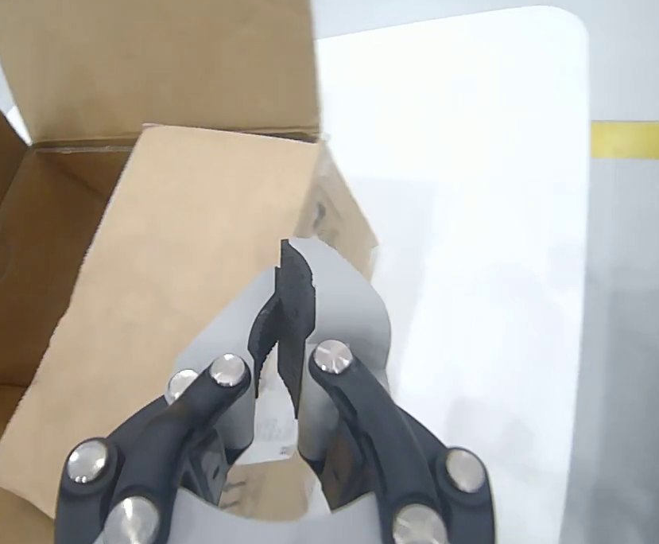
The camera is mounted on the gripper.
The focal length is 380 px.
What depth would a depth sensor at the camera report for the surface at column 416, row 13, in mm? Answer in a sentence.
Looking through the camera, the surface at column 416, row 13 is about 1217 millimeters away.
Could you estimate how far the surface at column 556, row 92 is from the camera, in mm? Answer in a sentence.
In camera coordinates, the surface at column 556, row 92 has a depth of 343 millimeters.
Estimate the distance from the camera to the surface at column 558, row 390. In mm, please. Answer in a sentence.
The image puts the surface at column 558, row 390 at a depth of 276 millimeters.
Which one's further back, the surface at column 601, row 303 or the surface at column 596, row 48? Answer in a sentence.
Of the surface at column 601, row 303 and the surface at column 596, row 48, the one farther from the camera is the surface at column 596, row 48.
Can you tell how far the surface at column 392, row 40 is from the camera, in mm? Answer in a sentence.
The surface at column 392, row 40 appears at a camera distance of 425 millimeters.
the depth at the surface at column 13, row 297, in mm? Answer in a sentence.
The estimated depth of the surface at column 13, row 297 from the camera is 328 millimeters.
